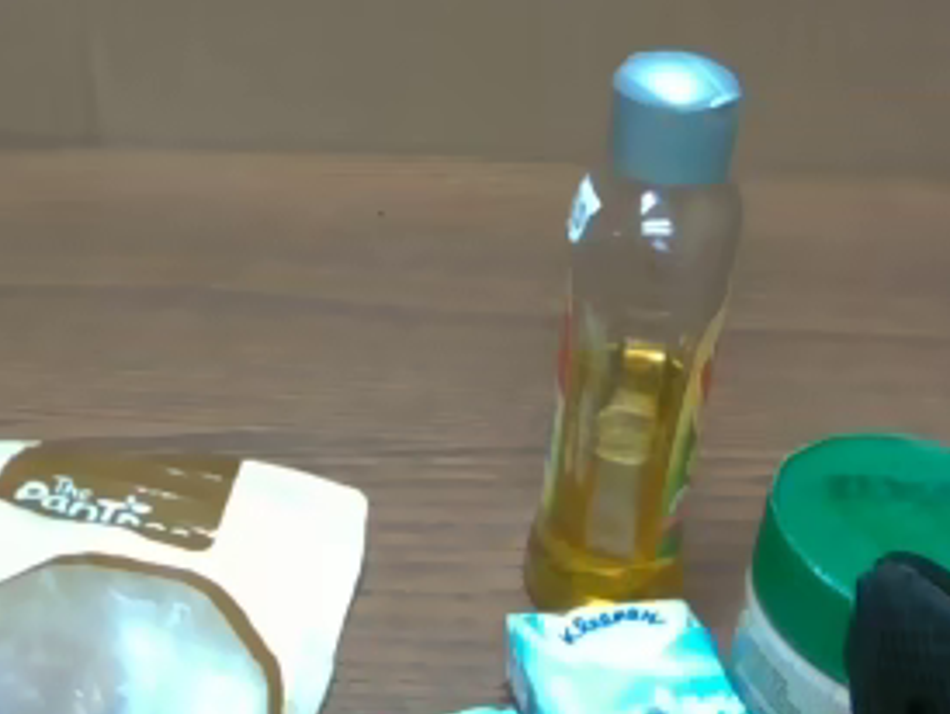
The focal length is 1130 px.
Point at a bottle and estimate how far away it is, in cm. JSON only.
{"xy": [657, 199], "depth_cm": 27.6}
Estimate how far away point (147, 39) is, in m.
0.620
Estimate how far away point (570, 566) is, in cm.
31.3
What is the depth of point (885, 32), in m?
0.581
